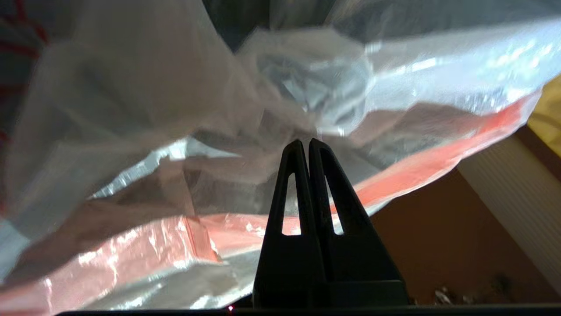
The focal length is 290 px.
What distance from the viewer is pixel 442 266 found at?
91.9 centimetres

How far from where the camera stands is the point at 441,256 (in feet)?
3.022
